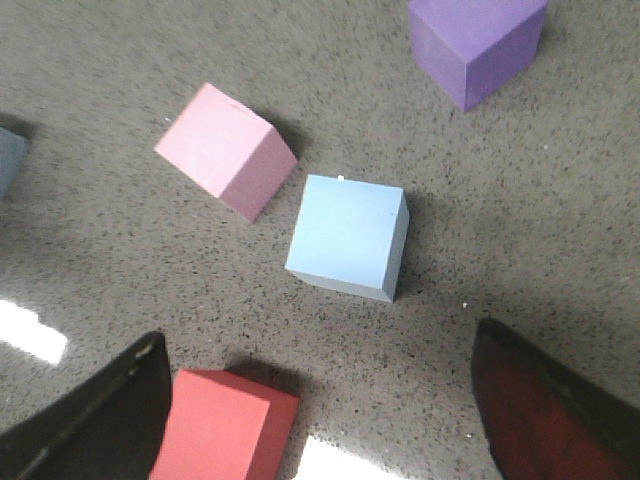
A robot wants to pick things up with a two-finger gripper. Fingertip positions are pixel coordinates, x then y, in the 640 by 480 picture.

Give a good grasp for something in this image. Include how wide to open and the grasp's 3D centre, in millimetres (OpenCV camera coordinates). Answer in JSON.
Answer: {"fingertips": [[190, 196], [264, 112]], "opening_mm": 81, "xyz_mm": [-64, -53, 354]}

